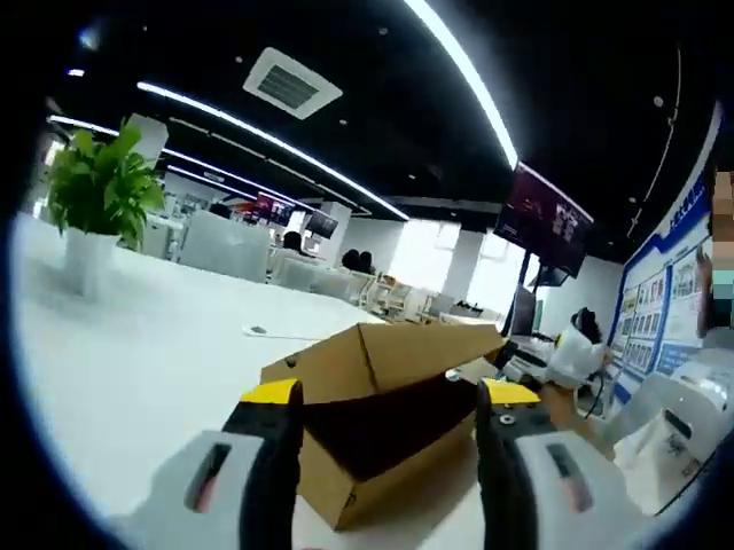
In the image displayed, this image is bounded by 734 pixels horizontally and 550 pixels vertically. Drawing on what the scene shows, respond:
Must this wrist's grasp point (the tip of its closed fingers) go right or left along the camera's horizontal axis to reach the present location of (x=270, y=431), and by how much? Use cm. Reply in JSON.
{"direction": "left", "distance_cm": 3.5}

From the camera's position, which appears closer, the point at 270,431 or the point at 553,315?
the point at 270,431

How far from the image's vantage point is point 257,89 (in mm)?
1788

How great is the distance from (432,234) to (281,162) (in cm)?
384.6

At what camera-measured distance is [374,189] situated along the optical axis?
4.996m

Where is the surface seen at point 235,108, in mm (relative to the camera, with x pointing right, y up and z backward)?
(-2110, 2419, -2298)

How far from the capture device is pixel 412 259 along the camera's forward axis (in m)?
5.718

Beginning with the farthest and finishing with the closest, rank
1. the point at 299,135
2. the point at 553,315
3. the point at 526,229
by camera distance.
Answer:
the point at 553,315 → the point at 299,135 → the point at 526,229

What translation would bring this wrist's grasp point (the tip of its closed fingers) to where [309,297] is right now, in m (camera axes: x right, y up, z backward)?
(-0.360, -0.042, -1.007)

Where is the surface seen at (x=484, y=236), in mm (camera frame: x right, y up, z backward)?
(2193, 910, -4903)

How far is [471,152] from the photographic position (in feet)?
8.718

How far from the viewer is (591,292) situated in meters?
3.217

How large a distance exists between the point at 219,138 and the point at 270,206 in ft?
7.820

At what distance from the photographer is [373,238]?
608.0 cm

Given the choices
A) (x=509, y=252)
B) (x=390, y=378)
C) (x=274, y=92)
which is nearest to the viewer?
(x=390, y=378)

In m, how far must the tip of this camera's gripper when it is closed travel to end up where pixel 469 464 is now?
0.259

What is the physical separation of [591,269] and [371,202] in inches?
199.24

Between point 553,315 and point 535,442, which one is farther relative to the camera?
point 553,315

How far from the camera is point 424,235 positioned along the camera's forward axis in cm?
567.2

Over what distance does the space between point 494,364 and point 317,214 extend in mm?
3793

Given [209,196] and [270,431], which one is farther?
[209,196]

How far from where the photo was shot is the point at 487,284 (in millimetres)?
4657

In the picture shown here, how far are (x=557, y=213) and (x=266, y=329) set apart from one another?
1.233 m

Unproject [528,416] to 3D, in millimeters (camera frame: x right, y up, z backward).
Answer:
(53, -51, -66)

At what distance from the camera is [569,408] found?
23.2 cm

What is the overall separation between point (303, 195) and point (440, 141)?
13.822 feet

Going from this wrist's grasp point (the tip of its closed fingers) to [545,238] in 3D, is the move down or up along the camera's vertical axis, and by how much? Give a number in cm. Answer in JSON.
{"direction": "up", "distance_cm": 23.0}
